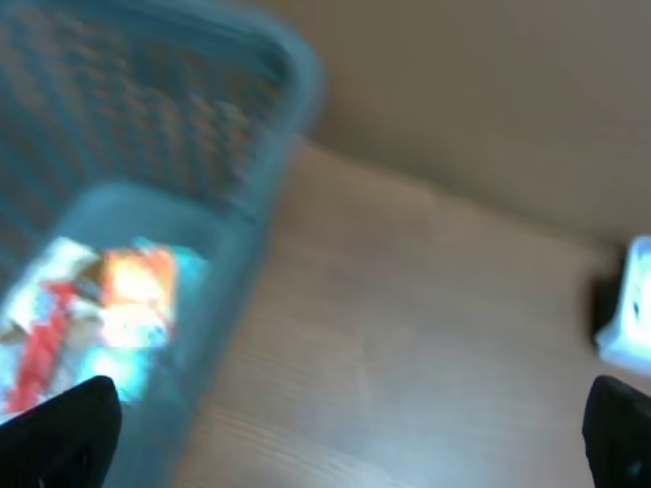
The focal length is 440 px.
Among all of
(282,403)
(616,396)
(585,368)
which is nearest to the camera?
(616,396)

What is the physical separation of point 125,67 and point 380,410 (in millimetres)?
417

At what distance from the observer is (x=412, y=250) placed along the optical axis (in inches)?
22.56

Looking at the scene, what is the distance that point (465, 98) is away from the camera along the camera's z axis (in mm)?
509

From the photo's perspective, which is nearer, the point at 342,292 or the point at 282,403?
the point at 282,403

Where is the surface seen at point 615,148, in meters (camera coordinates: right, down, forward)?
(0.329, -0.108, 0.482)

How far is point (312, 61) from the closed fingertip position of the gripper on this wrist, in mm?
271

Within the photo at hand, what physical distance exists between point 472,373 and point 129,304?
0.37 m

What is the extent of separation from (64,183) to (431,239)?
44.2 centimetres

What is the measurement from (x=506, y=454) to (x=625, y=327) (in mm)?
197

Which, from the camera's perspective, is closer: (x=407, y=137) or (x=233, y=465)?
(x=233, y=465)

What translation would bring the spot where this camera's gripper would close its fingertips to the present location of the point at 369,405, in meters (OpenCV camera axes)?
(0.045, 0.140, 0.376)

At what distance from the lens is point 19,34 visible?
0.38 m

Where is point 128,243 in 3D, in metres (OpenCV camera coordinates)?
(-0.222, -0.001, 0.507)

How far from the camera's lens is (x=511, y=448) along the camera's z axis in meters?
0.46

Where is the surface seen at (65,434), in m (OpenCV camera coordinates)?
(-0.046, 0.034, 0.079)

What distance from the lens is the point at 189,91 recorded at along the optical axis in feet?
1.30

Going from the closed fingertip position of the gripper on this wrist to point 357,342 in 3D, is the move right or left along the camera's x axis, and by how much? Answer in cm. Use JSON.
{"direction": "right", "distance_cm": 3.4}

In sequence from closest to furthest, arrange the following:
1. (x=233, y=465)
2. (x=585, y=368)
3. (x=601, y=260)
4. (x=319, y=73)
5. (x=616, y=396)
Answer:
1. (x=616, y=396)
2. (x=319, y=73)
3. (x=233, y=465)
4. (x=585, y=368)
5. (x=601, y=260)

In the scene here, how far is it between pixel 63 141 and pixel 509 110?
0.49 meters

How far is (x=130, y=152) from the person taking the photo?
498 millimetres

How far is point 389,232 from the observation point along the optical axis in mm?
584

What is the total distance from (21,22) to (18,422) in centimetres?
42.0

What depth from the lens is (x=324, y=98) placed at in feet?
1.94

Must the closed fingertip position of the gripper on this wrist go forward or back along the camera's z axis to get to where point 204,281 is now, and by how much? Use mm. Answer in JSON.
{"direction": "forward", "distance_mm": 153}

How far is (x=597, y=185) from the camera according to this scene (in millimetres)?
531

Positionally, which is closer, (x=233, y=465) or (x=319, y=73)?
(x=319, y=73)
